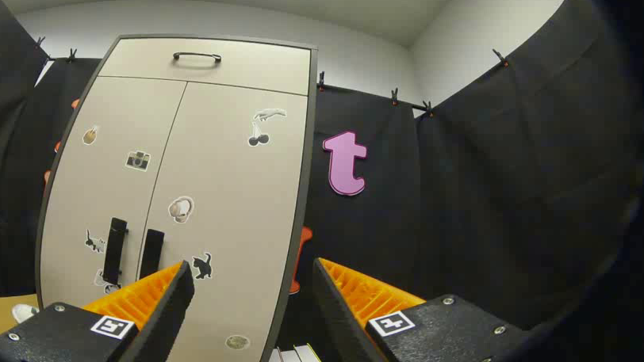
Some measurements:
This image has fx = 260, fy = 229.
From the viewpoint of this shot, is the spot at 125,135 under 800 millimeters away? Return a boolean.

true

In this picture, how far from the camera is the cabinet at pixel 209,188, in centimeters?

The camera is 40.4 centimeters from the cabinet at pixel 209,188.

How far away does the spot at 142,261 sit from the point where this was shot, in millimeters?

It's roughly 318 millimeters from the lens.

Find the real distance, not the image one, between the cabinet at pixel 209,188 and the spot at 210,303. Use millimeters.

234 millimeters or so.

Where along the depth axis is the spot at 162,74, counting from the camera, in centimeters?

Depth: 43.9 centimeters.

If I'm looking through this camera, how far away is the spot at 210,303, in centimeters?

Somewhere near 35.5 centimeters.

